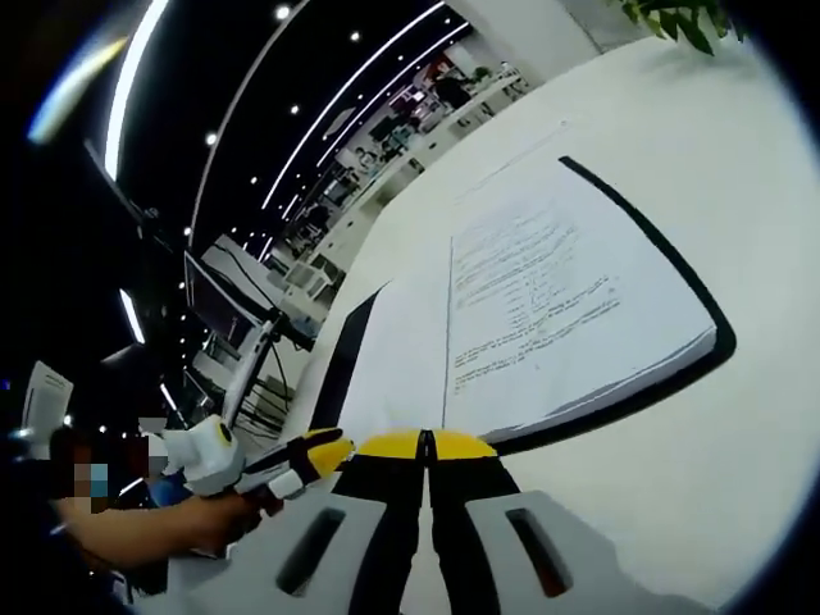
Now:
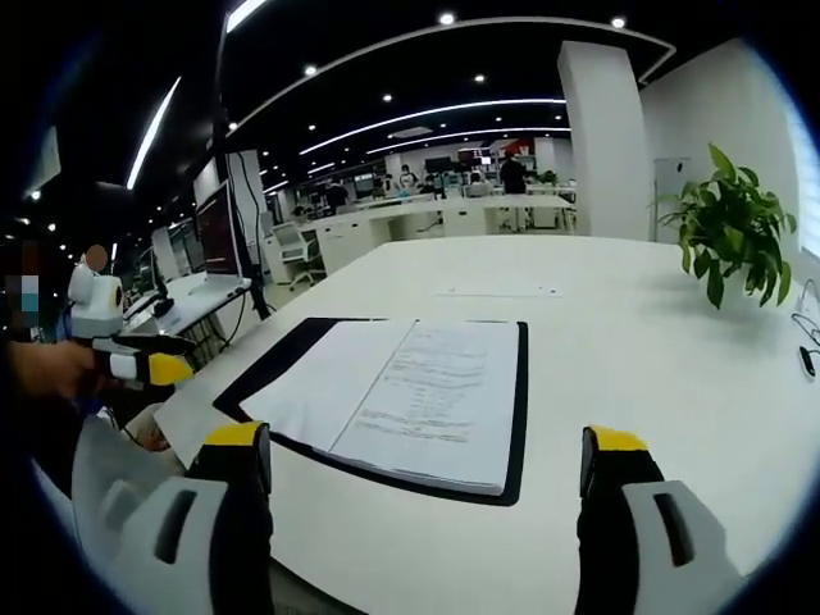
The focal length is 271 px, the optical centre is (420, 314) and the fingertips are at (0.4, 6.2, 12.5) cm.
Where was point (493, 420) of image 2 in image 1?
[631, 249]
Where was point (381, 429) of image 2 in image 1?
[494, 368]
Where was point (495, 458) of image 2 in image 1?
[677, 291]
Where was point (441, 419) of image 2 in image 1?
[563, 298]
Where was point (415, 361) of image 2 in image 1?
[481, 262]
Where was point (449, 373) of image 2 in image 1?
[528, 246]
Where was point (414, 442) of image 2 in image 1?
[553, 352]
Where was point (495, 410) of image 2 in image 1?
[622, 238]
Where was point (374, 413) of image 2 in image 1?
[471, 352]
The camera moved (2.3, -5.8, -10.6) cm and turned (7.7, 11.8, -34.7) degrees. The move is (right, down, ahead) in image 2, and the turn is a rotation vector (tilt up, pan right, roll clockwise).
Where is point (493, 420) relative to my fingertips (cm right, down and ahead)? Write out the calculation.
Match in image 1: (631, 249)
Lens distortion: too large to triangulate
Estimated depth ≈ 26.6 cm
Right of the camera ≈ 7.8 cm
Down from the camera ≈ 11.4 cm
Offset = (right, down, depth) - fingertips = (7.8, 11.4, 26.6) - (0.4, 6.2, 12.5) = (7.4, 5.2, 14.1) cm
Between the fingers? no
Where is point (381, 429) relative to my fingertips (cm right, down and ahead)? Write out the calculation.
Match in image 1: (494, 368)
Lens distortion: small
Without the rotation = (494, 368) rotated by (-7.7, -11.8, 34.7) degrees = (386, 421)
Shift in y = 421 - 429 = -8 px, too small to triangulate
Estimated depth ≈ 27.9 cm
Right of the camera ≈ -4.4 cm
Down from the camera ≈ 12.9 cm
Offset = (right, down, depth) - fingertips = (-4.4, 12.9, 27.9) - (0.4, 6.2, 12.5) = (-4.8, 6.7, 15.4) cm
Between the fingers? no
